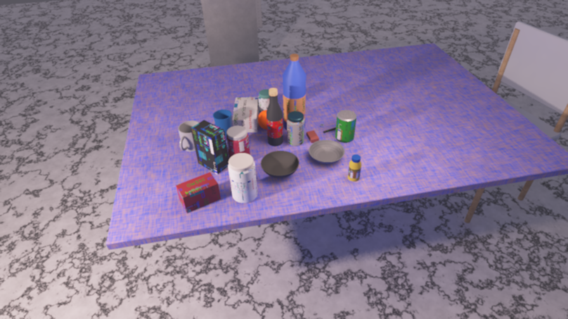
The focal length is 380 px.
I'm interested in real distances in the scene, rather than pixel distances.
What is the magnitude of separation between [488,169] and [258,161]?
0.822 metres

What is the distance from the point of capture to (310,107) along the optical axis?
66.84 inches

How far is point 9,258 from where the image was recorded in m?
1.875

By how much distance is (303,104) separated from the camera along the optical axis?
4.886ft

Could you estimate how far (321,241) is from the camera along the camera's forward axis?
1.917m

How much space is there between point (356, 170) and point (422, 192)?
0.230 meters

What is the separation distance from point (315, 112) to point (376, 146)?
0.327 meters

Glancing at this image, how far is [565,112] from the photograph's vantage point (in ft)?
5.723

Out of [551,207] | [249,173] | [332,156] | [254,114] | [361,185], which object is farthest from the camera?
[551,207]

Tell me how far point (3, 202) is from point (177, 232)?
160.7 cm

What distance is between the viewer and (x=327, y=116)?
5.373 ft

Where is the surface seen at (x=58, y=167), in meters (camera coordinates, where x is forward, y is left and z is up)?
(2.396, 1.411, -0.049)

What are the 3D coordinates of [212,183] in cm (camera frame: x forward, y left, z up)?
(122.6, 23.0, -7.8)

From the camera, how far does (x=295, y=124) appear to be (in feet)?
4.635

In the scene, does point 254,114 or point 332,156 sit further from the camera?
point 254,114

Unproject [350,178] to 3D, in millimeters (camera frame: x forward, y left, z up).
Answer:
(1325, -229, -65)

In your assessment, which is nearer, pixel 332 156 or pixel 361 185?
pixel 361 185

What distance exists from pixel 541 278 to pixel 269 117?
1439 mm

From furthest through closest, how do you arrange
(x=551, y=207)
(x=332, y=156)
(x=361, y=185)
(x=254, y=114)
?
(x=551, y=207) > (x=254, y=114) > (x=332, y=156) > (x=361, y=185)

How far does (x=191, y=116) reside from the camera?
65.29 inches

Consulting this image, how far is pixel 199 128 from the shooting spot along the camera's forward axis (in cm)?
131.0

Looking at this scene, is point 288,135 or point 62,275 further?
point 62,275

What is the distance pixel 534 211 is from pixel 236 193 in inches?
66.93
